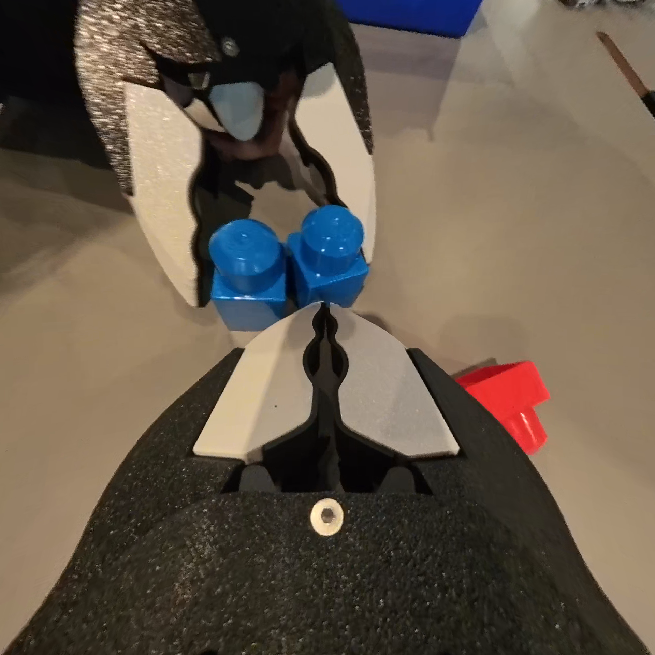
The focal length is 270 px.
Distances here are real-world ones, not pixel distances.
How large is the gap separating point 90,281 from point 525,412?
0.753ft

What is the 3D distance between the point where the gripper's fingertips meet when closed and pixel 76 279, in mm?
137

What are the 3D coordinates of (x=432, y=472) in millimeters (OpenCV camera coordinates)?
(23, 31, 59)

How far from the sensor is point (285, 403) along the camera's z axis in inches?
2.94

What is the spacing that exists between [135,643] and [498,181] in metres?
0.30

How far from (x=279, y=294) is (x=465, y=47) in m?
0.38

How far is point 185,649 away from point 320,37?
18.4 centimetres

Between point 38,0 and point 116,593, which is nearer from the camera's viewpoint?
point 116,593

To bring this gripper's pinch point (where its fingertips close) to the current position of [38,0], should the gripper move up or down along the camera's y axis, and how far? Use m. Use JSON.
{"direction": "up", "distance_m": 0.145}

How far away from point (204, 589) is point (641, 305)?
0.29m

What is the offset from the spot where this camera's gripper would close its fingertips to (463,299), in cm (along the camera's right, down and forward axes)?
(8.9, -0.8, 3.6)

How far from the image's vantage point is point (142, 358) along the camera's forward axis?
5.47 inches

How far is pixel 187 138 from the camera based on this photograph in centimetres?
11.5

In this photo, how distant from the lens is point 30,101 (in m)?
0.19

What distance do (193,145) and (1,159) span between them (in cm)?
15.6

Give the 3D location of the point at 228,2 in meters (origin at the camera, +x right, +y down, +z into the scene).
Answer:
(-0.037, -0.122, 0.103)

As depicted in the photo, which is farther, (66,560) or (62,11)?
(62,11)

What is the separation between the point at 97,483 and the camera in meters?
0.12

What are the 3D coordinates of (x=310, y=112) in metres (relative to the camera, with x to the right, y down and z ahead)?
(-0.008, -0.097, 0.124)

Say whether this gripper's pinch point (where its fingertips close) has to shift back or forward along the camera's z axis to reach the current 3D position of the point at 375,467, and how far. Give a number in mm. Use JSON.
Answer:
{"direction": "back", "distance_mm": 74}

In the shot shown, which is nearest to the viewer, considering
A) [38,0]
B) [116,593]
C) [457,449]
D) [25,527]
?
[116,593]

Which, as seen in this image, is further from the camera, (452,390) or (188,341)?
(188,341)

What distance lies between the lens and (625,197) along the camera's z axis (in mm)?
240

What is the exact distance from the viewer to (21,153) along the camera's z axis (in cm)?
17.3

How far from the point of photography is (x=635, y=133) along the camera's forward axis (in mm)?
280

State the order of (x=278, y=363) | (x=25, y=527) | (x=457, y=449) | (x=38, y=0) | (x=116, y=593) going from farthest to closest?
(x=38, y=0) → (x=25, y=527) → (x=278, y=363) → (x=457, y=449) → (x=116, y=593)

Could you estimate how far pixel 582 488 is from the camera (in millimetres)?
145
